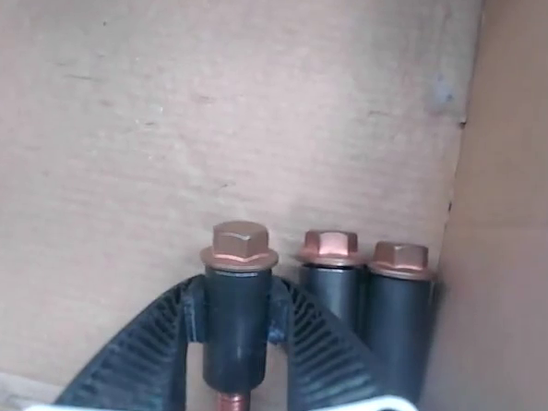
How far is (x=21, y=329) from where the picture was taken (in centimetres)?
16.8

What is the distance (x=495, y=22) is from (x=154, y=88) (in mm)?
128

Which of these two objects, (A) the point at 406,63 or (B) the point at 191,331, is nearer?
(B) the point at 191,331

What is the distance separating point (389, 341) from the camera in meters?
0.13

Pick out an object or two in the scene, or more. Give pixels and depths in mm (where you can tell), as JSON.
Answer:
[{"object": "box wall", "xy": [511, 221]}, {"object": "copper bolt", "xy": [241, 247], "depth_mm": 112}, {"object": "black sleeve", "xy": [236, 326], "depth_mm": 113}]

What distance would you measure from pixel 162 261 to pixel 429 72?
12.5 cm

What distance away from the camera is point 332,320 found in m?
0.10

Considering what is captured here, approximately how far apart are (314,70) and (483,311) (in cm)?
10.4

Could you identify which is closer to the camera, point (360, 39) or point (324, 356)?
point (324, 356)

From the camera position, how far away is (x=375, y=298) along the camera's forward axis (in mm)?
135

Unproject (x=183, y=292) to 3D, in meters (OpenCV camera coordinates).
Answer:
(-0.025, 0.024, 0.114)

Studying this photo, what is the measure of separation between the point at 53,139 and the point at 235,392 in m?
0.12

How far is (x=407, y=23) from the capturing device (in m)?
0.16

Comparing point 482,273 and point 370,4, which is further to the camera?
point 370,4

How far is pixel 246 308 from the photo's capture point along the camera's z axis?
113 millimetres

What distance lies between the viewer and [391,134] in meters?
0.16

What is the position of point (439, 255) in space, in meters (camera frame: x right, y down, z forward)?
(0.060, 0.018, 0.153)

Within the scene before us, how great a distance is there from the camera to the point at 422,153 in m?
0.16
